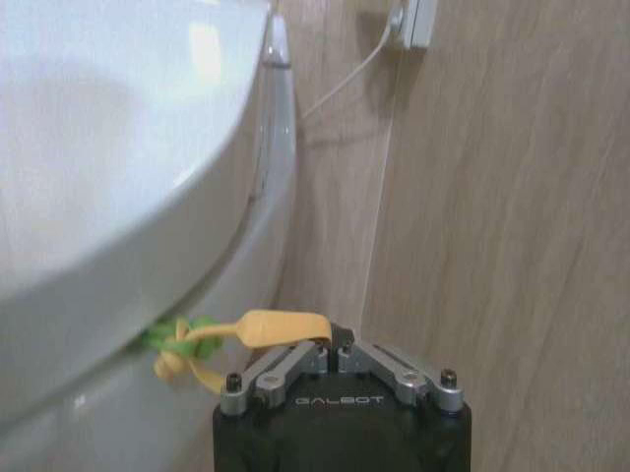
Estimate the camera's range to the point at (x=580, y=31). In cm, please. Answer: Estimated at 30.0 centimeters.
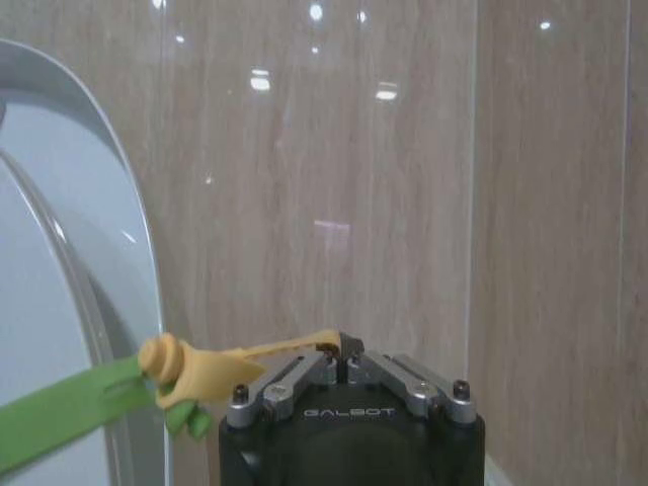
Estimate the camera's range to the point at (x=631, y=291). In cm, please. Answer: Estimated at 25.4 centimeters.
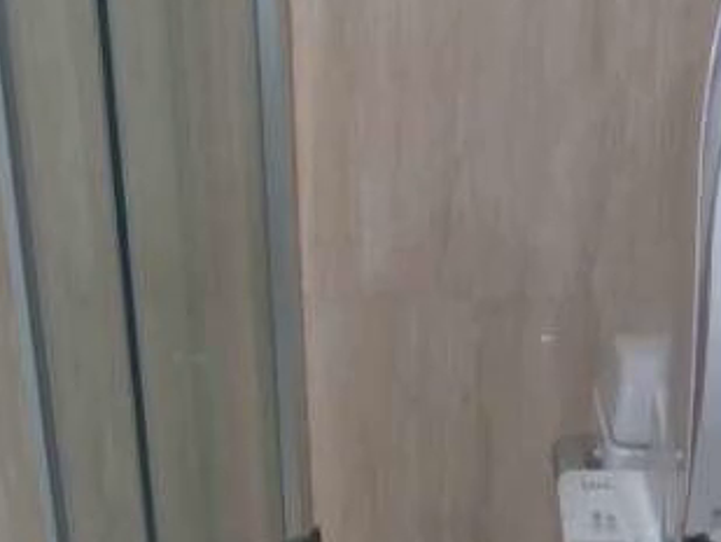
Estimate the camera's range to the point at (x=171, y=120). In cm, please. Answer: Estimated at 77.9 centimeters.
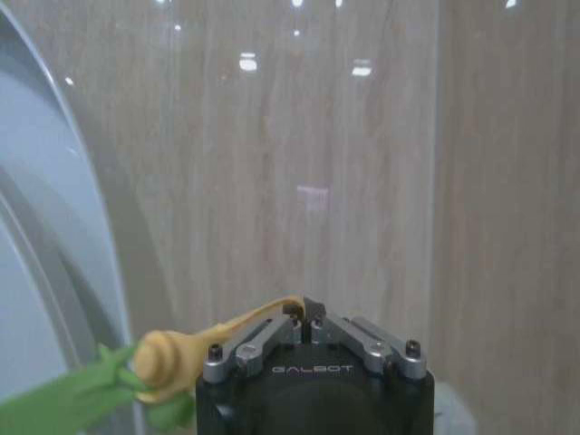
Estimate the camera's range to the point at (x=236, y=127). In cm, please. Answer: Estimated at 54.0 centimeters.
